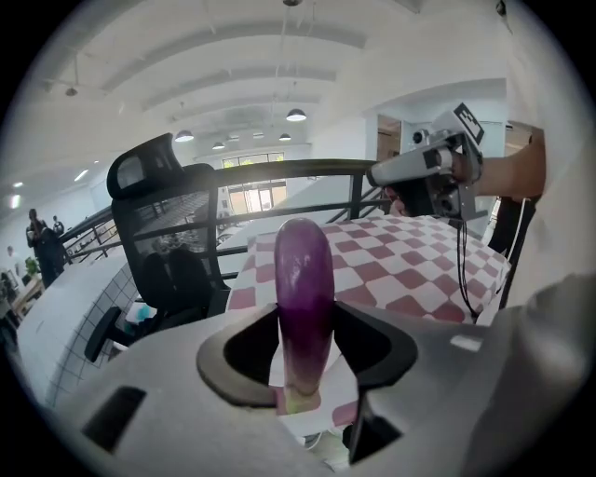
1. the camera and the spot at 197,279 more than 98 centimetres apart?
Nope.
2. the camera and the spot at 377,279 more than 20 centimetres apart?
Yep.
3. the camera and the spot at 253,150 more than 300 centimetres apart?
Yep.
4. the camera and the spot at 176,224 more than 90 centimetres apart?
Nope.
5. the camera and the spot at 241,142 more than 310 centimetres apart?
Yep.
